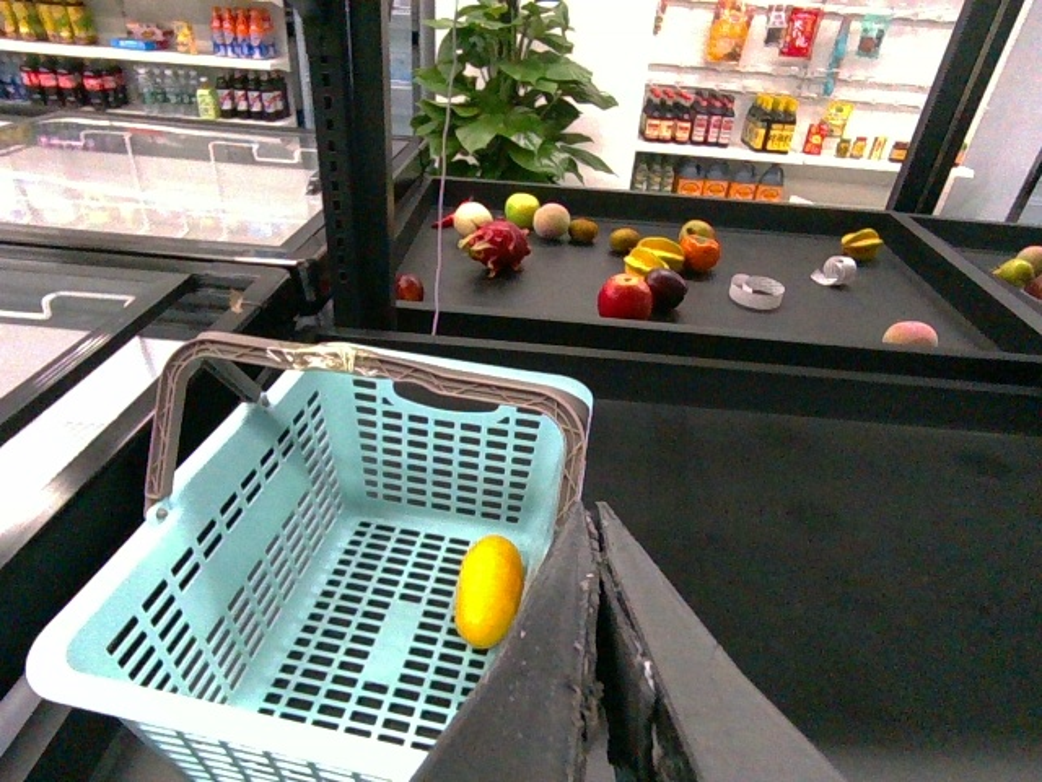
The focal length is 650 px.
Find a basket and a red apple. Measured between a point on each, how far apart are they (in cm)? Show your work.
Basket: at (266, 631), depth: about 56.7 cm
Red apple: at (624, 297), depth: about 112.5 cm
Difference in the image plane: about 55.4 cm
Depth difference = 112.5 - 56.7 = 55.8 cm
Distance = sqrt(difference in the image plane^2 + depth difference^2) = sqrt(55.4^2 + 55.8^2) = 78.6 cm
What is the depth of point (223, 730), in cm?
32.6
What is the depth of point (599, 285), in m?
1.30
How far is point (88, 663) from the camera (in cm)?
37.7
